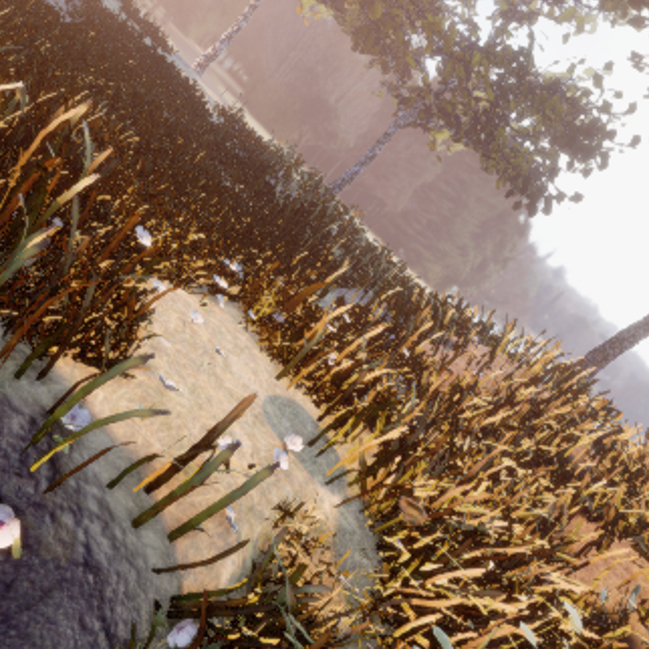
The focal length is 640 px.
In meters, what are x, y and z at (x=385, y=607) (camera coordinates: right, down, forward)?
(0.65, 3.05, 6.73)

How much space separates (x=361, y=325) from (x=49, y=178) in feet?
26.9

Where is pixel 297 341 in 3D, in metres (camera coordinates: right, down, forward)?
(-0.48, 0.32, 10.26)

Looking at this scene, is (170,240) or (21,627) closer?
(21,627)

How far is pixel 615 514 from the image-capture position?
41.3 feet

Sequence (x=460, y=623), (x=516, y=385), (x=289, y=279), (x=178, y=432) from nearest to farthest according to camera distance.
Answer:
(x=178, y=432) < (x=460, y=623) < (x=289, y=279) < (x=516, y=385)

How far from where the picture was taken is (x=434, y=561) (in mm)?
7628

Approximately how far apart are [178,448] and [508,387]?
10913mm

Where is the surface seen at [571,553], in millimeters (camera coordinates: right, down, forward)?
(4399, 4248, 12211)

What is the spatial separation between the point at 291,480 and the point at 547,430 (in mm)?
8433

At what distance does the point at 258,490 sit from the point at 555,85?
27401 millimetres

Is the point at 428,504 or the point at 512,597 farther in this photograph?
the point at 512,597

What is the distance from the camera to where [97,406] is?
524 cm

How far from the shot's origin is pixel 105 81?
552 inches

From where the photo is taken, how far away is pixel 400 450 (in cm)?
833

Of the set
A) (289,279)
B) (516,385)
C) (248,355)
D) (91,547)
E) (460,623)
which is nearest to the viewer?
(91,547)

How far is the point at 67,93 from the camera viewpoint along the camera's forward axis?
10.9 m

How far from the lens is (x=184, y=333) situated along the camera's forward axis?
306 inches

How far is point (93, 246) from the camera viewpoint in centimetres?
726

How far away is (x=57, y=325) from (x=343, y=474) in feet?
12.5

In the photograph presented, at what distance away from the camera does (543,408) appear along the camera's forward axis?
15.1 meters

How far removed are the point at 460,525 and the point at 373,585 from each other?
1.97 meters

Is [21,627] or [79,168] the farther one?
[79,168]
